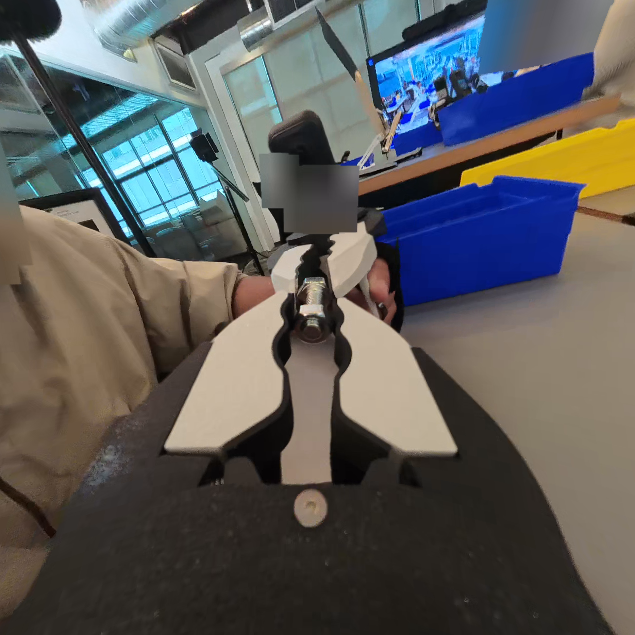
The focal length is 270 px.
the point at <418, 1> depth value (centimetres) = 370
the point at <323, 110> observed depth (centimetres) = 419
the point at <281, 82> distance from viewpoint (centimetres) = 427
